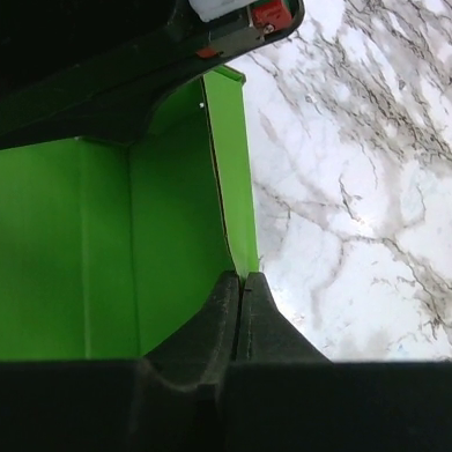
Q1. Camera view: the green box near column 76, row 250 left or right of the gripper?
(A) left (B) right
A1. (A)

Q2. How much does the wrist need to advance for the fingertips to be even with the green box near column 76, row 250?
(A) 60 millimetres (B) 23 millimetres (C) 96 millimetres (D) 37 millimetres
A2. (D)

